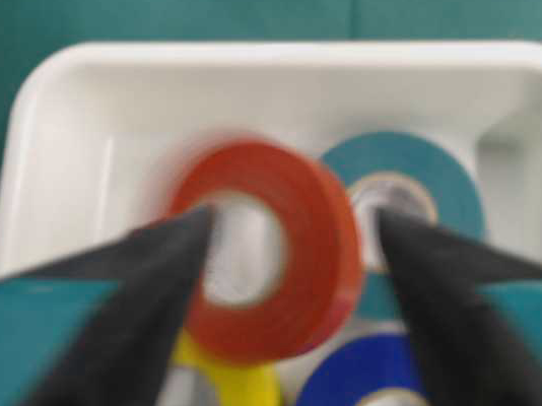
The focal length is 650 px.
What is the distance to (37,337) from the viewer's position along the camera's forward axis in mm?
91

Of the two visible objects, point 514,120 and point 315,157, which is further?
point 315,157

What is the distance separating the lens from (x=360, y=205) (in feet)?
0.842

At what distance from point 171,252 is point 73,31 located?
19.9 centimetres

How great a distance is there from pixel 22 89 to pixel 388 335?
0.166 meters

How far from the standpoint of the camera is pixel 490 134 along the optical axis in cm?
24.9

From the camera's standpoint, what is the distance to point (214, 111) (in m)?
0.264

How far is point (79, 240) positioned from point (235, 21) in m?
0.117

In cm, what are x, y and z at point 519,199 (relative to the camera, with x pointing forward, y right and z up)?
(24.6, 9.4, 0.1)

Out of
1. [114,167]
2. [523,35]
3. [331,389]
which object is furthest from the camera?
[114,167]

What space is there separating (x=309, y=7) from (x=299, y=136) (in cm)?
5.8

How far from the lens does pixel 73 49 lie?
0.245 metres

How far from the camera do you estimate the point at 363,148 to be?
0.799 ft

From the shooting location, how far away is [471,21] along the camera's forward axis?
263 millimetres

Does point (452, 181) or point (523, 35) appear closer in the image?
point (452, 181)

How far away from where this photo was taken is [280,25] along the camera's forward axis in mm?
279

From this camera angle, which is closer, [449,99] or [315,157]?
[449,99]

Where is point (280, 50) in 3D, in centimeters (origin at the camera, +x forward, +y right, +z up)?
(22.9, 0.3, 5.4)

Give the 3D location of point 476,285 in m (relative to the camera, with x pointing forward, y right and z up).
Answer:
(0.104, 0.033, -0.013)

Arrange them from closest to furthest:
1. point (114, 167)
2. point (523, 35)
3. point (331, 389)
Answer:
point (331, 389)
point (523, 35)
point (114, 167)

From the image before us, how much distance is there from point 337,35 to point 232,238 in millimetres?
97

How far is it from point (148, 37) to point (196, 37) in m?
0.023

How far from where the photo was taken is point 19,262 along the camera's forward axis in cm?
25.0
